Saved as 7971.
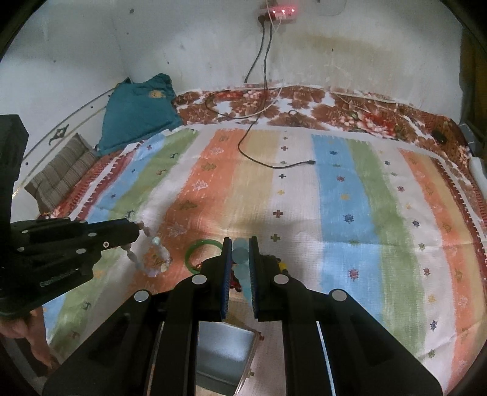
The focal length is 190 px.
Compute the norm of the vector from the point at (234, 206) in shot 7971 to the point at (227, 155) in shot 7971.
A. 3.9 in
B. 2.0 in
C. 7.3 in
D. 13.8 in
C. 7.3 in
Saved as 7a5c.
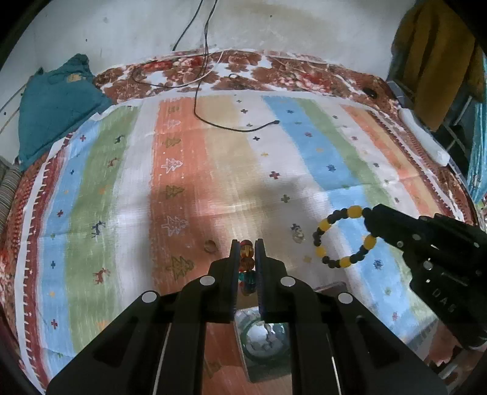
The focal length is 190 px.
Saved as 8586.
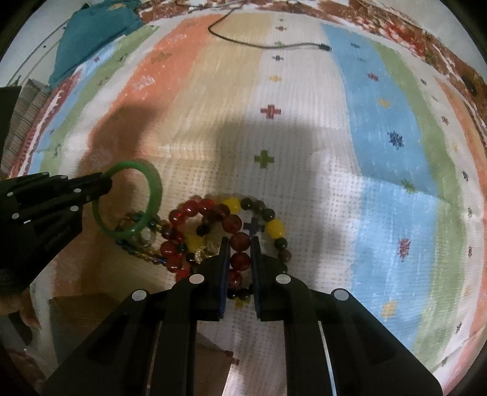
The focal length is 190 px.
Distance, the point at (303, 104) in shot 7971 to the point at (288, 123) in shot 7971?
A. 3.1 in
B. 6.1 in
B. 6.1 in
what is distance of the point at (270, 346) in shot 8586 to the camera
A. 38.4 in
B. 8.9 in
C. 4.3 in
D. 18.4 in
C. 4.3 in
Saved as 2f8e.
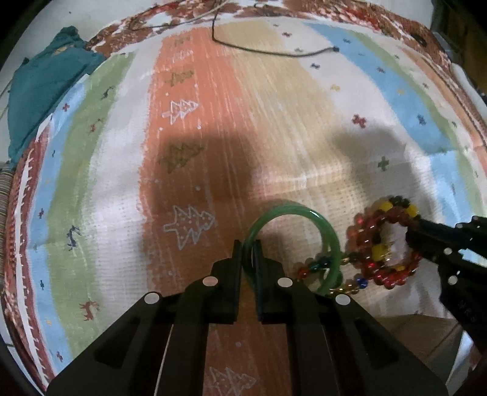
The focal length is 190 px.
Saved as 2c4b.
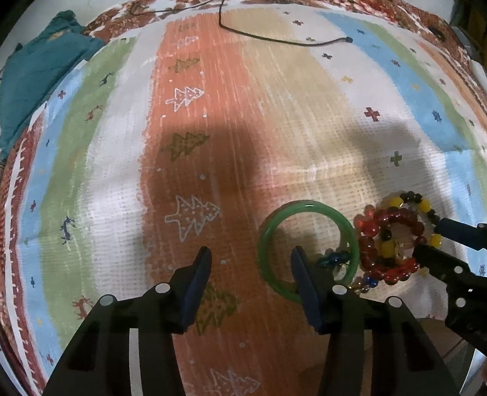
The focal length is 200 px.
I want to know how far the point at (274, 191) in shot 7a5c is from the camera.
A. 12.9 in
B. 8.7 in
A. 12.9 in
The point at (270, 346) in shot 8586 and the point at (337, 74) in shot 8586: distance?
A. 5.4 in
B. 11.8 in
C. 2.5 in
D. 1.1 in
B. 11.8 in
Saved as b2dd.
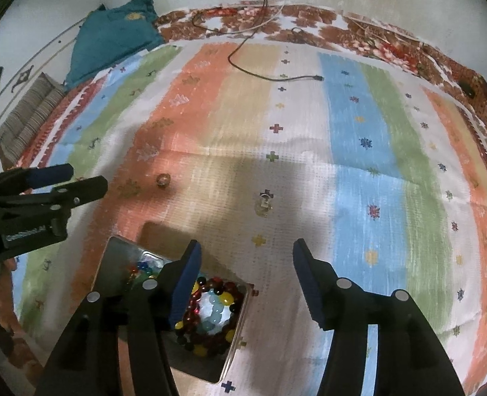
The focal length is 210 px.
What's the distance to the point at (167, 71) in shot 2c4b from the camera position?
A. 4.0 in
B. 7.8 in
B. 7.8 in
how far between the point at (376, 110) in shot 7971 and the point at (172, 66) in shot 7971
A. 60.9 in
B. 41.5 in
B. 41.5 in
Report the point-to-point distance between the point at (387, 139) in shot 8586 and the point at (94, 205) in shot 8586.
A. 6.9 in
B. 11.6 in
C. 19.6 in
B. 11.6 in
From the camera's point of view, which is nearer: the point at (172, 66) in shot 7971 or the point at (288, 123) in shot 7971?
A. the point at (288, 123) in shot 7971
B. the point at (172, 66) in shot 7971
A. the point at (288, 123) in shot 7971
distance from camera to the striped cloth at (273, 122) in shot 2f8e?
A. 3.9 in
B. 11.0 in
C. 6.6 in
C. 6.6 in
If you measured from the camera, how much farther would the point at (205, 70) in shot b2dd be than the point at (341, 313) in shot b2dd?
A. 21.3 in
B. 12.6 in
B. 12.6 in
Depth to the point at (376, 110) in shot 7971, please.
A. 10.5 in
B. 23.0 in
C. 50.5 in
B. 23.0 in
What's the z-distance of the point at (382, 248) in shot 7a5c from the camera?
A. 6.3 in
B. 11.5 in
B. 11.5 in
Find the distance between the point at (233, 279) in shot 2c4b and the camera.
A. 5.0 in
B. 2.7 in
A. 5.0 in
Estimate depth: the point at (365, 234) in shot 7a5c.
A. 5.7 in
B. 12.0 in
B. 12.0 in
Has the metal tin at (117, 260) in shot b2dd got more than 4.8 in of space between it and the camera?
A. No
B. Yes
B. Yes
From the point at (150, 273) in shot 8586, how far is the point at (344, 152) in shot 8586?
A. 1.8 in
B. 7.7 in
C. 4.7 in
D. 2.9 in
B. 7.7 in
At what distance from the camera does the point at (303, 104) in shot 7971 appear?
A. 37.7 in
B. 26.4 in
B. 26.4 in
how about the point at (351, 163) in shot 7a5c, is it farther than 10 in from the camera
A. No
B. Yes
B. Yes
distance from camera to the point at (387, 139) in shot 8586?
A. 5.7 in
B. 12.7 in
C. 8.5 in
A. 5.7 in
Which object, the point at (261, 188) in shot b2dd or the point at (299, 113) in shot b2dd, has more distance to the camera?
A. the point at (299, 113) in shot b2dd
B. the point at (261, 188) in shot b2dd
A. the point at (299, 113) in shot b2dd
